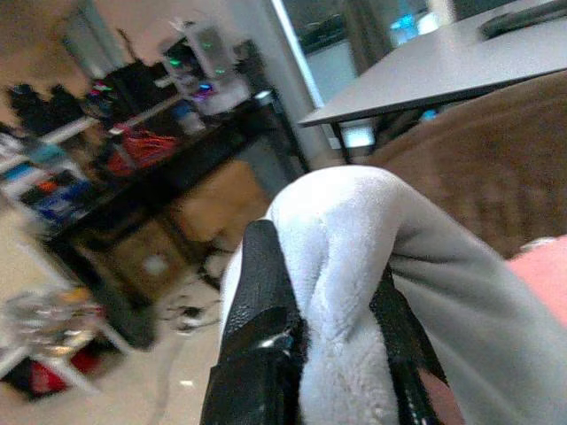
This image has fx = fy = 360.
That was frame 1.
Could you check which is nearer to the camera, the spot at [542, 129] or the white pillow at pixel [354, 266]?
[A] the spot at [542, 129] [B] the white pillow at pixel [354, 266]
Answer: [B]
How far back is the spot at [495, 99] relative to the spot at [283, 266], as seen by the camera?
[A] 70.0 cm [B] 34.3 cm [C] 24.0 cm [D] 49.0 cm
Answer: [D]
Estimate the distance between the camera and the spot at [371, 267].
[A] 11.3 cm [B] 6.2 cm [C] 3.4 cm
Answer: [B]
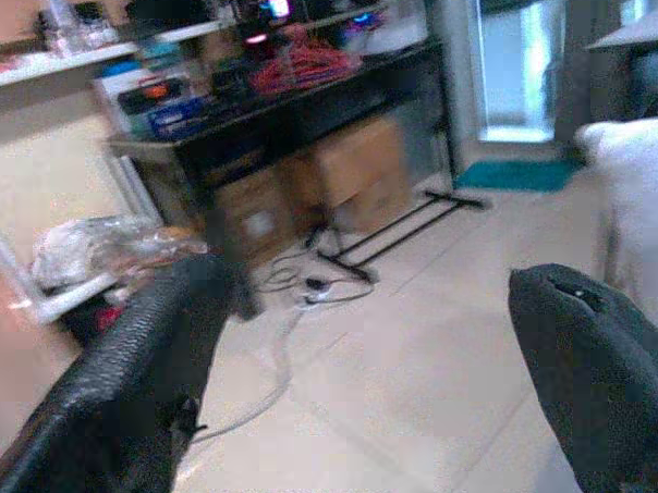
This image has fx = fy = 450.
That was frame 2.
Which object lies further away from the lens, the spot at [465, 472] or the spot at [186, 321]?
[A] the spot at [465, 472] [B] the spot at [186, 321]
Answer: [A]
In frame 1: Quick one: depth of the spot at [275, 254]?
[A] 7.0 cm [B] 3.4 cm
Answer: [A]
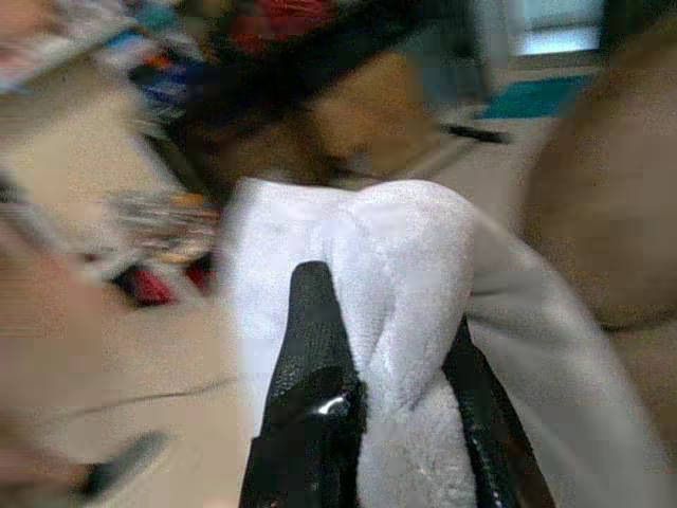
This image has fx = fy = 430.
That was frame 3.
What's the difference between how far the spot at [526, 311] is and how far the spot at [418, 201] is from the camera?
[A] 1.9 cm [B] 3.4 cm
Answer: [B]
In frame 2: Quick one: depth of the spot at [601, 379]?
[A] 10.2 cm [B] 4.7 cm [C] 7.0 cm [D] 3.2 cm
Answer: [C]
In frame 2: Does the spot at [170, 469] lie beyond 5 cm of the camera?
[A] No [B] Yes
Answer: [B]
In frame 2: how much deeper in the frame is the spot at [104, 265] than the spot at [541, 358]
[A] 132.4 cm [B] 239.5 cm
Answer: [A]
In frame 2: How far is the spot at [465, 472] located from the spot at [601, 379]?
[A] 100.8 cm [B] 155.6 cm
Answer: [A]
